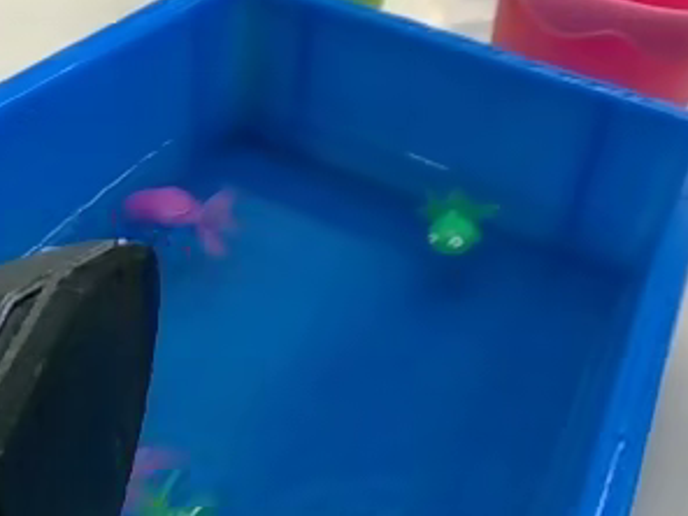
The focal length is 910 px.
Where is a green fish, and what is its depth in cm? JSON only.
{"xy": [456, 217], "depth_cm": 33.5}
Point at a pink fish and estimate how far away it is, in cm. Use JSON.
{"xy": [168, 205], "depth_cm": 31.8}
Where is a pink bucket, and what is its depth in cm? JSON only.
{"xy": [617, 5], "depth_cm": 33.6}
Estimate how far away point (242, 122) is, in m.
0.36
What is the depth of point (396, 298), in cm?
31.2
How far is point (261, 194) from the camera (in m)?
0.34
